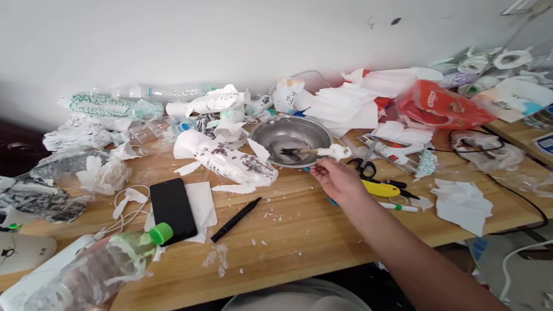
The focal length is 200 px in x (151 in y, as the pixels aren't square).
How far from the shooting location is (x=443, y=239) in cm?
51.5

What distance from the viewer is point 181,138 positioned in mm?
390

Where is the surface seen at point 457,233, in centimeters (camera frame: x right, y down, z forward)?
(34.1, 19.1, 51.6)

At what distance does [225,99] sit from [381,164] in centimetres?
43.9

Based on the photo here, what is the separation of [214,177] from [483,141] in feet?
2.165

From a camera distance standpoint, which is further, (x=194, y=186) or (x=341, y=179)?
(x=194, y=186)

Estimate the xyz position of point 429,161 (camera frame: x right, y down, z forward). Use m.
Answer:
(0.358, 0.008, 0.583)

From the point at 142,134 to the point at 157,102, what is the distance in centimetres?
12.8

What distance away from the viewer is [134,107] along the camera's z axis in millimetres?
475

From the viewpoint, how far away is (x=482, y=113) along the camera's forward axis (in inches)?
25.05

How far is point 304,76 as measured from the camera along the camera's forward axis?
0.615m

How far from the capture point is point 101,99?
42.4 cm

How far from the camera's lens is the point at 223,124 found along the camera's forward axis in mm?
473

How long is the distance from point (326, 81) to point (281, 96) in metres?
0.214

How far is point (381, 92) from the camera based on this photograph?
0.557m

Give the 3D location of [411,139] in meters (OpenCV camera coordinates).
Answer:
(0.335, -0.061, 0.593)

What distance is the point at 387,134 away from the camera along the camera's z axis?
584mm

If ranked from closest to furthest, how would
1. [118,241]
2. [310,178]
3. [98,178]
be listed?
[118,241] < [98,178] < [310,178]

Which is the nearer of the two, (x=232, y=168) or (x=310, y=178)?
(x=232, y=168)

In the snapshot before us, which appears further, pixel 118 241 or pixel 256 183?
pixel 256 183

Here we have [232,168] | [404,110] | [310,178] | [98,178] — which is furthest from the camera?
[404,110]

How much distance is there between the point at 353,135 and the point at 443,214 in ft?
0.893

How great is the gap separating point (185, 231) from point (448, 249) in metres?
0.978
